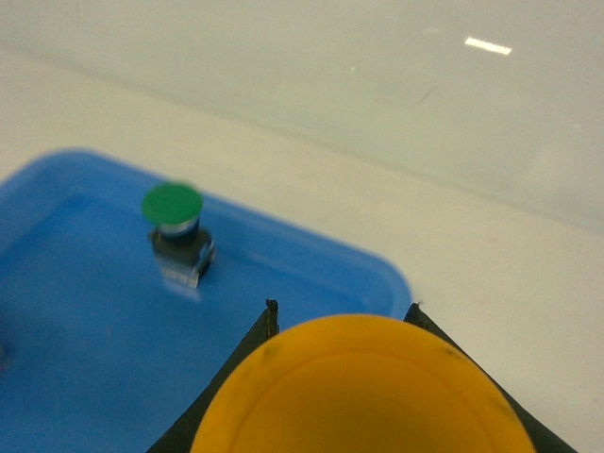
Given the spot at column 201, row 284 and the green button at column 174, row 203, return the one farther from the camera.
spot at column 201, row 284
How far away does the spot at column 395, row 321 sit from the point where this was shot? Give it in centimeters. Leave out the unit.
8.1
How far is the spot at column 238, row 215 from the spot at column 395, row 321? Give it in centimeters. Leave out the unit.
22.7
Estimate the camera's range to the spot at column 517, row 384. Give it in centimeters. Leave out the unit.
26.6
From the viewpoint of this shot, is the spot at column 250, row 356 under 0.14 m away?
Yep
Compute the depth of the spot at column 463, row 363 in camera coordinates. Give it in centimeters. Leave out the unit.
7.7
